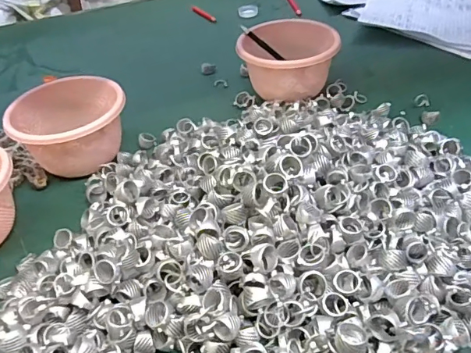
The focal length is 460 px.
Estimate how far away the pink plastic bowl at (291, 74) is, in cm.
70.4
